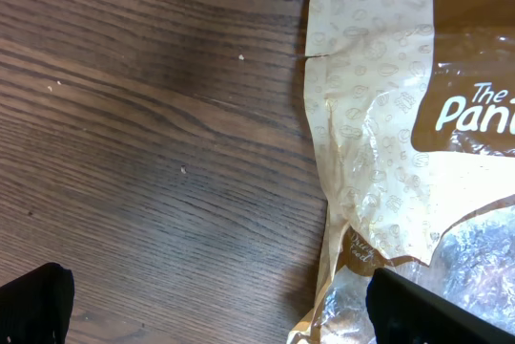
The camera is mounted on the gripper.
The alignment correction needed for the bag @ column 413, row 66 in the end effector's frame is 7.1 cm to the right and 5.8 cm up.
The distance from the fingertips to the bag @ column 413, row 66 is 10.3 cm.
